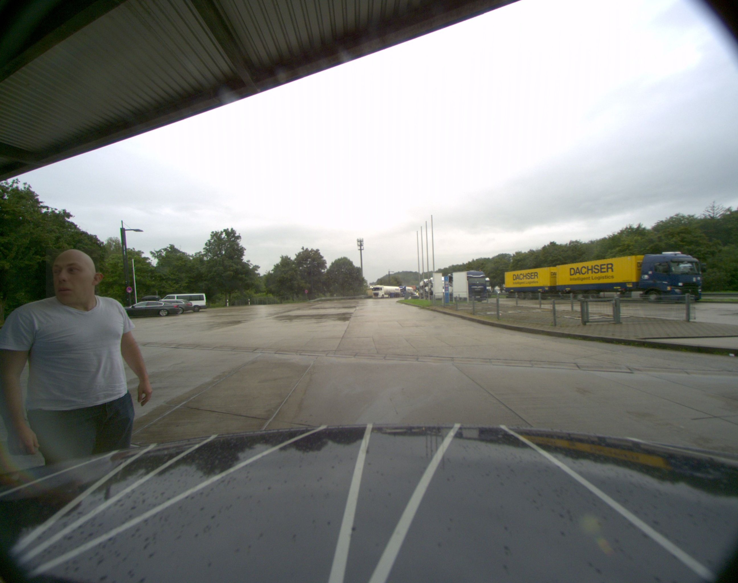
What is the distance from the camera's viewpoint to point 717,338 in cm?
673

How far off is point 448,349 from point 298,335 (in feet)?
19.3

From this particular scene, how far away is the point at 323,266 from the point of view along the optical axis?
5946cm

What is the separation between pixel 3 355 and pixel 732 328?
1498 centimetres

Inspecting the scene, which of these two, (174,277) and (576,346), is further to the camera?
(174,277)

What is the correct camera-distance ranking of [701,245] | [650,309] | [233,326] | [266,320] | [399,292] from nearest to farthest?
1. [650,309]
2. [233,326]
3. [266,320]
4. [701,245]
5. [399,292]

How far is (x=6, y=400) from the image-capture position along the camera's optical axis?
1.27m

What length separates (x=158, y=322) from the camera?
716 inches

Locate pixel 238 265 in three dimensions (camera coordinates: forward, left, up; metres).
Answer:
(43.08, 21.99, 4.83)

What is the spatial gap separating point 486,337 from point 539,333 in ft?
5.39

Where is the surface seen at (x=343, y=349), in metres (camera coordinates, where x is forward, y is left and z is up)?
(7.47, 0.76, -1.60)

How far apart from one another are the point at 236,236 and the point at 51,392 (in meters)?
49.6

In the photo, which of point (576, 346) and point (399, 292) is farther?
point (399, 292)

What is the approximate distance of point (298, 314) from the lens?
21.2m

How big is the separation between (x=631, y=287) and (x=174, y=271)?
54101 mm

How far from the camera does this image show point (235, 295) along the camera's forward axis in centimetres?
5678

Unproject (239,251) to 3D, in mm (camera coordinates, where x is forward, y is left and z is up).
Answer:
(43514, 22067, 7170)

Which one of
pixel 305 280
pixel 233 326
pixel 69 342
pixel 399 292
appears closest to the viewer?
pixel 69 342

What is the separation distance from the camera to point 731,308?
15.6m

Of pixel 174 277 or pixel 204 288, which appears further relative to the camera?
pixel 204 288

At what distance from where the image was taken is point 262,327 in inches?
515

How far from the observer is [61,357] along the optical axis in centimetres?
142

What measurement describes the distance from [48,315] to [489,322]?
485 inches
